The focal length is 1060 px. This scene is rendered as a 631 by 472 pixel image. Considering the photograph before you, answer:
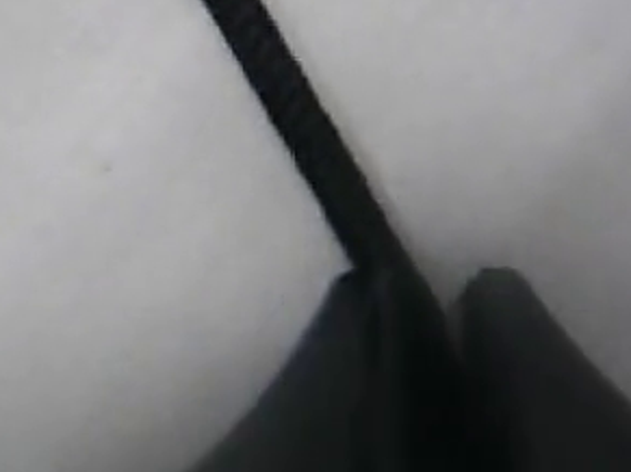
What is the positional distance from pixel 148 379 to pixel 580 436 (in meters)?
0.060

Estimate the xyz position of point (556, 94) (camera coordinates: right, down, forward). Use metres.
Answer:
(0.027, -0.016, 0.119)

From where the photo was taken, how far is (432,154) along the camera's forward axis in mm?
121

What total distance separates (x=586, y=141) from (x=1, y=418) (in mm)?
74

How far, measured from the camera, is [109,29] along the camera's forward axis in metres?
0.125

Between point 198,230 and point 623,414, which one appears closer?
point 623,414

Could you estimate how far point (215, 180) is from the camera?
0.409ft

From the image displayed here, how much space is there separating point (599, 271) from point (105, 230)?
5.7cm

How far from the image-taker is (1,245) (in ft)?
0.422

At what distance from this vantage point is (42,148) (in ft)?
0.418

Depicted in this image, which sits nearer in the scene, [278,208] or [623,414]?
[623,414]

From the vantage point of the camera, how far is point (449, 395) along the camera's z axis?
0.387 ft

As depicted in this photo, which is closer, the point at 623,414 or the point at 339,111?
the point at 623,414

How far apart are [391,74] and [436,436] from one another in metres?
0.040

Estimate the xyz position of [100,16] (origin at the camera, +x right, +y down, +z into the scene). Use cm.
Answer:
(-2.5, -2.6, 12.6)

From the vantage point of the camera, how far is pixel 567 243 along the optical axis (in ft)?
0.392

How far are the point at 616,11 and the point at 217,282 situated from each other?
0.181ft

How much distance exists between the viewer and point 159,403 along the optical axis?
0.416 feet

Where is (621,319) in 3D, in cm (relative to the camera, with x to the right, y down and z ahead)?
(3.4, 0.9, 11.9)

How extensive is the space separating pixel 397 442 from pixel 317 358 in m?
0.013

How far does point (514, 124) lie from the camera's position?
12.0 centimetres
